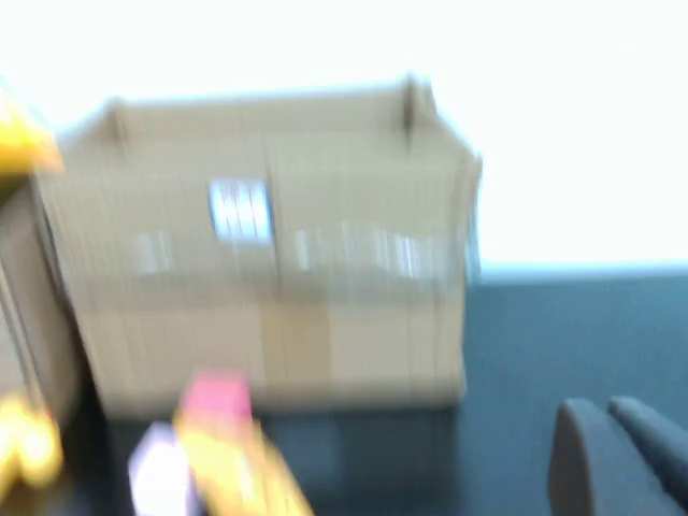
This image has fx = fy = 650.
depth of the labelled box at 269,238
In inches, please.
17 inches
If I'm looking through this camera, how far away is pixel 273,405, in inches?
19 inches
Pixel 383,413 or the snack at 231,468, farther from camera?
Pixel 383,413
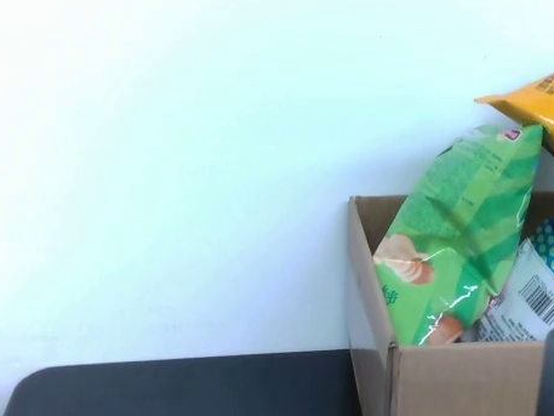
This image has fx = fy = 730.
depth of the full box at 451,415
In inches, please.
17 inches
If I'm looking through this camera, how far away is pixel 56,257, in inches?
24 inches
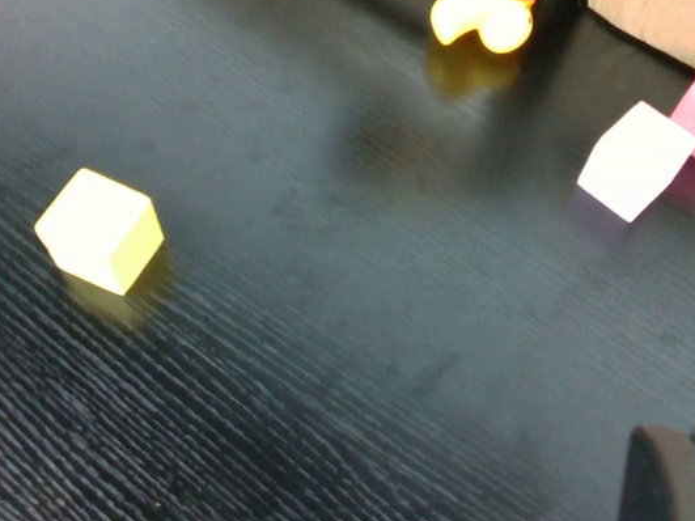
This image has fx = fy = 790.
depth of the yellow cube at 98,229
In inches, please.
13 inches
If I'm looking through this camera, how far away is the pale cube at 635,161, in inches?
15 inches
